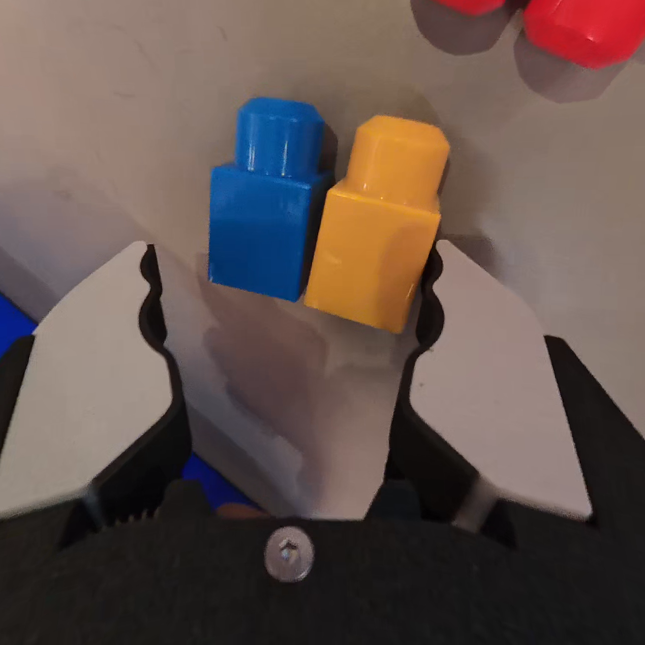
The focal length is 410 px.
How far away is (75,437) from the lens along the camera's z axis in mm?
67

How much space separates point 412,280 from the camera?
11.8 centimetres

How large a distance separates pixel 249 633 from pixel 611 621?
4.1 centimetres

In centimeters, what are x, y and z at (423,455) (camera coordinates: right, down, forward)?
(1.6, 2.1, 7.4)

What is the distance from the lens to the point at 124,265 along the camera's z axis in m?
0.10

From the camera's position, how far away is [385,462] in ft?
0.64

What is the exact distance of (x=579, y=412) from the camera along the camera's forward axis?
7.6 cm

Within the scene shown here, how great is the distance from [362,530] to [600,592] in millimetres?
29

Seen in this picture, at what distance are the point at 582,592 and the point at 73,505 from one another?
0.218 ft

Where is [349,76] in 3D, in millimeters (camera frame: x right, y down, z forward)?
(8, -79, 121)

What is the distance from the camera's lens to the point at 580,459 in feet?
0.23

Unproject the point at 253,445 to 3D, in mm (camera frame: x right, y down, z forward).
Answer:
(-36, 58, 212)

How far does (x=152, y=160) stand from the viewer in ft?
0.49

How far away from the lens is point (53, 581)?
4.9 cm

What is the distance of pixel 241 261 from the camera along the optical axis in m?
0.13
